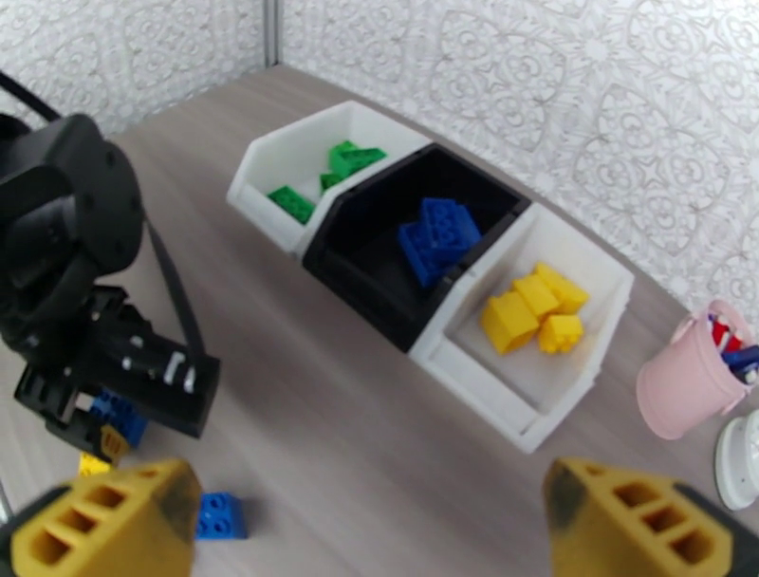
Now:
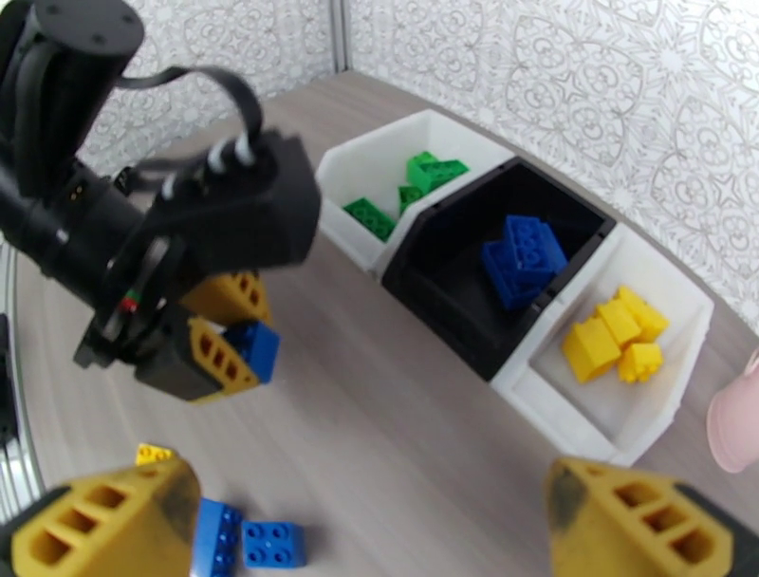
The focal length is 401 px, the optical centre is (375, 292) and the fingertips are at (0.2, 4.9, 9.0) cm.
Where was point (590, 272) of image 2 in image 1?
[503, 248]
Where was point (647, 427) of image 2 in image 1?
[567, 391]
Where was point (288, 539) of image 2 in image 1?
[226, 509]
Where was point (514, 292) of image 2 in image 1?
[430, 270]
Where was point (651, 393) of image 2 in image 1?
[572, 361]
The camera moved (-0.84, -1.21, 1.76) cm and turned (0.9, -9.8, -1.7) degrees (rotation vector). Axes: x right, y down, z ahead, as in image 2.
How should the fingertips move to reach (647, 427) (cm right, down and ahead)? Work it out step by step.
Match in image 1: (567, 391)
Lens distortion: too large to triangulate
Depth by eye ≈ 20.0 cm
Right of the camera ≈ 17.9 cm
Down from the camera ≈ 8.9 cm
Offset = (right, down, depth) - fingertips = (17.9, 8.9, 20.0) - (0.2, 4.9, 9.0) = (17.7, 4.0, 11.0) cm
Between the fingers? no
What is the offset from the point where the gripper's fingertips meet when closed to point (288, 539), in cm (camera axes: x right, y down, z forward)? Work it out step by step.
Match in image 1: (226, 509)
Lens distortion: too large to triangulate
Depth by eye ≈ 19.7 cm
Right of the camera ≈ -5.2 cm
Down from the camera ≈ 14.7 cm
Offset = (right, down, depth) - fingertips = (-5.2, 14.7, 19.7) - (0.2, 4.9, 9.0) = (-5.4, 9.8, 10.7) cm
Between the fingers? no
